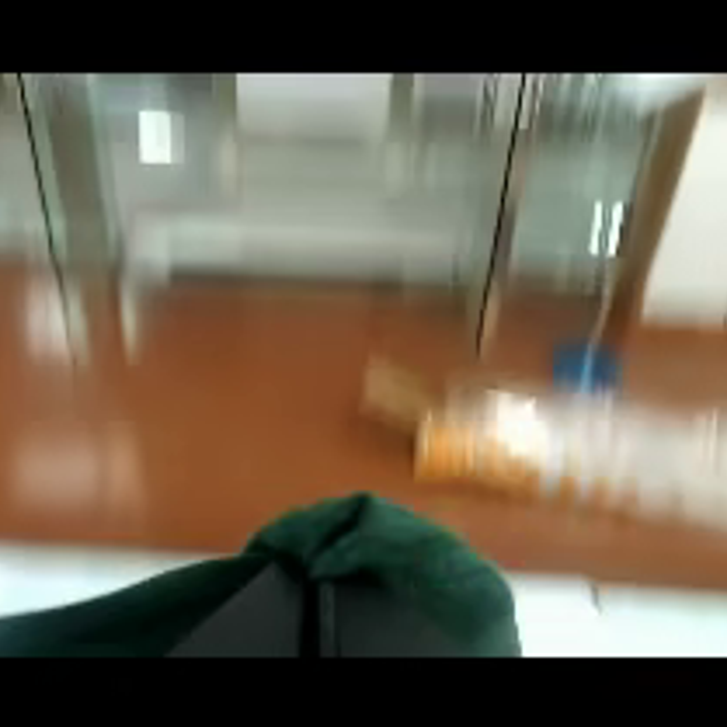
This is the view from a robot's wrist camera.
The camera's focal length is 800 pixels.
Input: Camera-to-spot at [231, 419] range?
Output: I'd estimate 1.15 metres.
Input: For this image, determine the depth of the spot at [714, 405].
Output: The depth is 1.27 metres.
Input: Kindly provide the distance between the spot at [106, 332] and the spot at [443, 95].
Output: It comes to 0.68 metres.
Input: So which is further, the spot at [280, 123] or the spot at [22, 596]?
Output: Farther: the spot at [280, 123]
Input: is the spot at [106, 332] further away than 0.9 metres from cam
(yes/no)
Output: Yes.
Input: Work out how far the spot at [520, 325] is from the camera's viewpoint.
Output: 1.42 metres or so.
